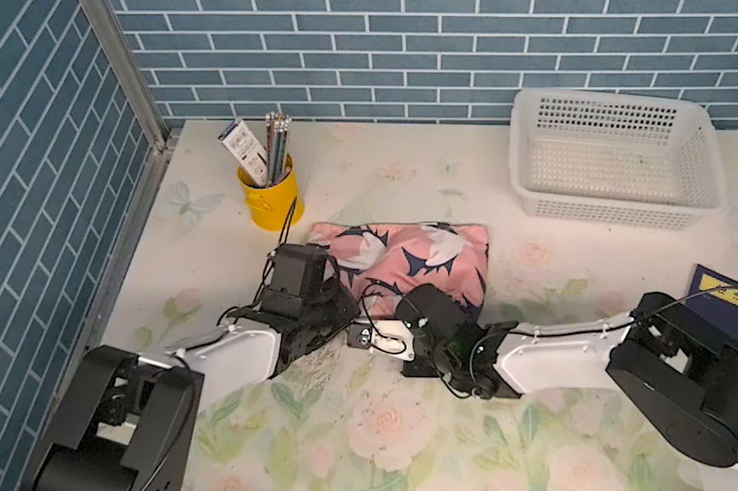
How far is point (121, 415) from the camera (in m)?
0.502
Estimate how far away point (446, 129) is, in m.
1.250
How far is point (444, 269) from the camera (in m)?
0.997
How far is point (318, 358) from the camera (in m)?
0.933
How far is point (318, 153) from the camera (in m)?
1.199
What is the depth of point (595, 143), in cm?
120.1
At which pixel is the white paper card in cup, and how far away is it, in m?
(235, 137), 0.985 m
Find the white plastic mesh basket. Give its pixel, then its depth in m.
(602, 160), 1.190 m
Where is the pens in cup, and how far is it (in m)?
(276, 127), 0.996 m
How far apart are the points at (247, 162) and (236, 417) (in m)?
0.388
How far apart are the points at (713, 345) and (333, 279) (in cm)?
49.0
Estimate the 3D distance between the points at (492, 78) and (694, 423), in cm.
78.1
